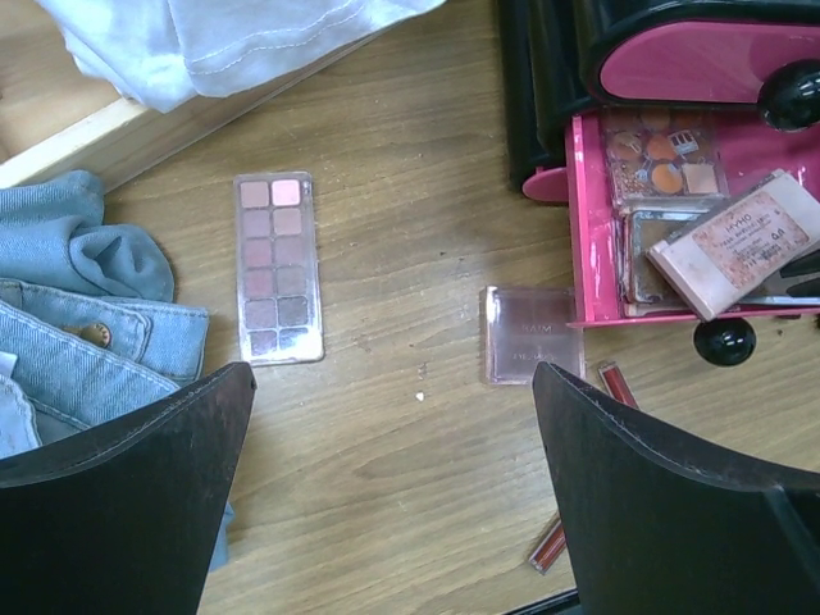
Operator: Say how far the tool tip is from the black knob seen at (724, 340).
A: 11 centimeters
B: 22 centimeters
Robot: B
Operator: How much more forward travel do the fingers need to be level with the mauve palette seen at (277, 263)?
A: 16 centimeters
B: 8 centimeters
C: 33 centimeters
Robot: A
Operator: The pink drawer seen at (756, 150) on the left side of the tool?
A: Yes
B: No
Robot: B
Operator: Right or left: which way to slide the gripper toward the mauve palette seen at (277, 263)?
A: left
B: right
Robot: A
